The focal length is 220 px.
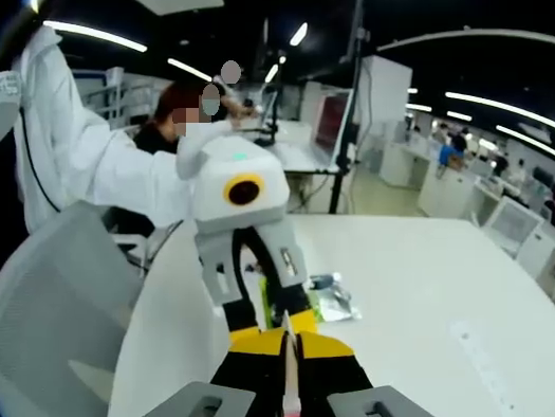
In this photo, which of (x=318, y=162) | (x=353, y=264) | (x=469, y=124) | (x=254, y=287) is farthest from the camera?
(x=469, y=124)

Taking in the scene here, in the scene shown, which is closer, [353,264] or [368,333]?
[368,333]

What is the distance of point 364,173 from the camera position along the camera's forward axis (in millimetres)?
3833

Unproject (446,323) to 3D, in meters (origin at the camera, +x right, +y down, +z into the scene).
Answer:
(0.326, 0.217, 0.298)

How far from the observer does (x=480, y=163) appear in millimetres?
2151

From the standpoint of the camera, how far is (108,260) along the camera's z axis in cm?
30.1

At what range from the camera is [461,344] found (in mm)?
247

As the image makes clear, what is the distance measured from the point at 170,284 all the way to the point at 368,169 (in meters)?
4.031

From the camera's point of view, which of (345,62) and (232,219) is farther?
(345,62)

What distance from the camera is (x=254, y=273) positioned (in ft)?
1.375

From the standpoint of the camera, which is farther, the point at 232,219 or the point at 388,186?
the point at 388,186

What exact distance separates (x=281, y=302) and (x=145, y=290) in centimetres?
31.8

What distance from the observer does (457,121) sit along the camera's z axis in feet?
10.547

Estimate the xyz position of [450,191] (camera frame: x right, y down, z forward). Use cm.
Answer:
(192.5, -24.2, 195.8)

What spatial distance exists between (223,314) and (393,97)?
458.6 cm

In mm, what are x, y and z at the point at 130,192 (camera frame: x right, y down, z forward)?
(-196, -26, 252)

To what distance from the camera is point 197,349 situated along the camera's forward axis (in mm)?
258

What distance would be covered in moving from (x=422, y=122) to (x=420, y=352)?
4.885 metres

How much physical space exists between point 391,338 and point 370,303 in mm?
84

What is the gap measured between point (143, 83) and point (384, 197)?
195.53 inches

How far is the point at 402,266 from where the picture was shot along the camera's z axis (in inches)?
18.25

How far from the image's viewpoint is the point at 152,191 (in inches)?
9.79

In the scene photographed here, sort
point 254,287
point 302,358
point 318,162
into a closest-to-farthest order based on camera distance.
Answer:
point 302,358, point 254,287, point 318,162
